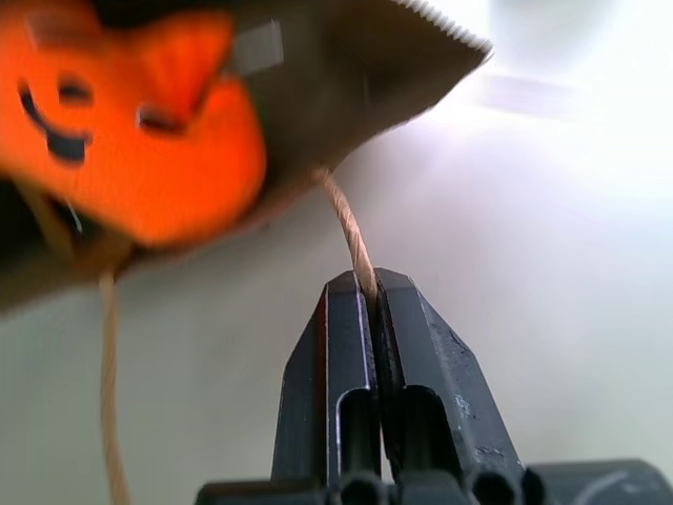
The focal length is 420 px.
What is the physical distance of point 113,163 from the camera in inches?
5.39

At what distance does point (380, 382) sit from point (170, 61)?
0.479ft

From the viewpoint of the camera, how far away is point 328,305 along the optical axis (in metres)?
0.08

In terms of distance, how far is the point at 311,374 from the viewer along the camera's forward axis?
0.215 feet

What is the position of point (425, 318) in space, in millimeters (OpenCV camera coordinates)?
(17, 11, 72)

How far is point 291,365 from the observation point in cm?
6.9

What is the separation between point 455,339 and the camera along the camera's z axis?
0.07 meters

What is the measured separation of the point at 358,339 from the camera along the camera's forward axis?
0.07m

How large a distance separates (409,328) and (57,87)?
13.5 centimetres

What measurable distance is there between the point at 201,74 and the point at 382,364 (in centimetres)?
14.2

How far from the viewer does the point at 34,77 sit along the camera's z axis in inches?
5.06

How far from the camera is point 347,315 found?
7.4cm

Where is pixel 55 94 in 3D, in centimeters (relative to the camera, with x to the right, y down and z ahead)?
(-8.8, -5.1, 13.1)

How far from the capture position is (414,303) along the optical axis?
0.247 feet

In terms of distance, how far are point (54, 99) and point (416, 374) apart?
139mm

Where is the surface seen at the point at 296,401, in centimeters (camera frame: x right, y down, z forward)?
(-0.5, 2.3, 6.3)

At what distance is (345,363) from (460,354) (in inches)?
0.76

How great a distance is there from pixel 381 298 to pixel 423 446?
2.7 centimetres
